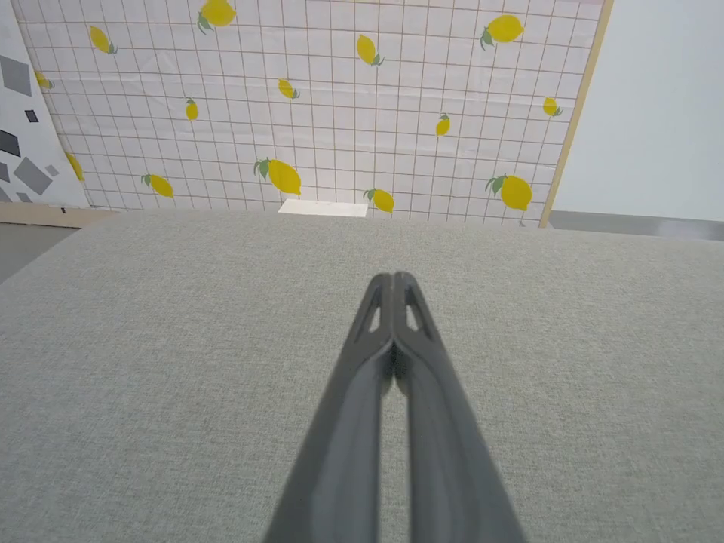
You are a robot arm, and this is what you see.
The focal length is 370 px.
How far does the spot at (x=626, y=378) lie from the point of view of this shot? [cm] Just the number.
24.6
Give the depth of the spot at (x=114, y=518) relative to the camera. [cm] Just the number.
18.3
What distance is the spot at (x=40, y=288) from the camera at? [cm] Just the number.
34.4
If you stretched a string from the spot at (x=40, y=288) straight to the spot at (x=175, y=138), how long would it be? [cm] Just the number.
68.5
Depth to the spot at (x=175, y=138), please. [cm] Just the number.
91.2
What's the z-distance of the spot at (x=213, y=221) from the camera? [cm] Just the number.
44.2
